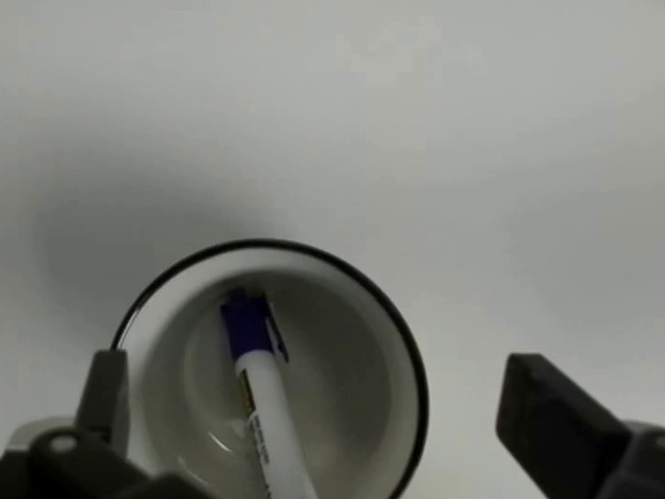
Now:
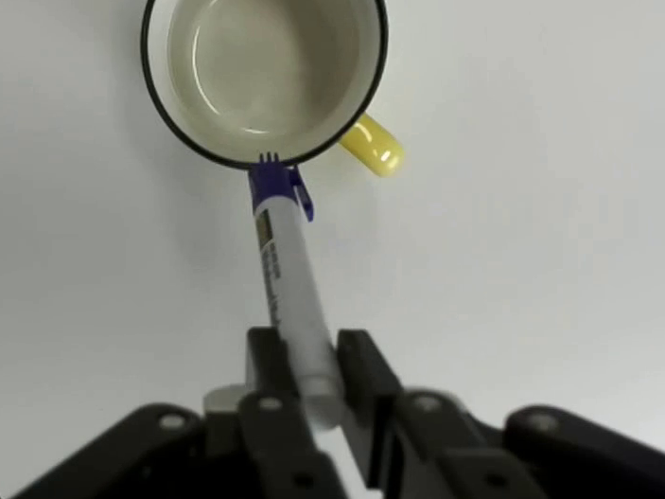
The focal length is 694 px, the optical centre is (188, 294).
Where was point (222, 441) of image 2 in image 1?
on the gripper
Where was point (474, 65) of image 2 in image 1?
[477, 346]
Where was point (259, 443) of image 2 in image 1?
on the gripper
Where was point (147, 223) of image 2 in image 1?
out of view
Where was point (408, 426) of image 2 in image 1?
on the gripper
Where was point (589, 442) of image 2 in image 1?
on the gripper
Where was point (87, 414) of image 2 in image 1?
out of view
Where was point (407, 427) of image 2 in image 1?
on the gripper
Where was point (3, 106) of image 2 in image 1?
out of view
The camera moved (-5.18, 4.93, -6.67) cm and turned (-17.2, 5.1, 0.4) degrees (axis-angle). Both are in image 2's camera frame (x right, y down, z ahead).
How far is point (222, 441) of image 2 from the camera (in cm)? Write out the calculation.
Match in image 1: it moves with the camera, so can't triangulate
Depth by eye ≈ 12.5 cm
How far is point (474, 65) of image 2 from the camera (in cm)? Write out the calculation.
Match in image 1: (477, 346)
Lens distortion: small
Without the rotation = (477, 346) rotated by (17.2, -5.1, -0.4) degrees = (412, 135)
Parallax in y = 135 − 65 = 70 px
Pixels from centre = 135 − 294 = -159 px
Depth = (focal length × move down − pixels from centre × move ahead) ÷ parallax = (694 × 4.93 − (-159) × (-6.67)) ÷ 70 = (3421.42 − 1060.53) ÷ 70 = 2360.89 ÷ 70 = 33.7 cm
